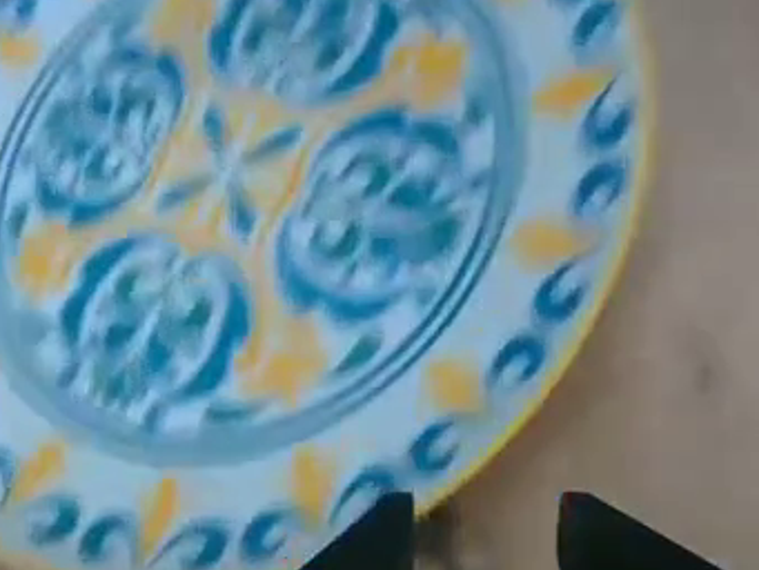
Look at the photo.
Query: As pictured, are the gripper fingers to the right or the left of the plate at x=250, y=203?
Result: right
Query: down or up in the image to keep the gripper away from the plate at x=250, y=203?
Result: down
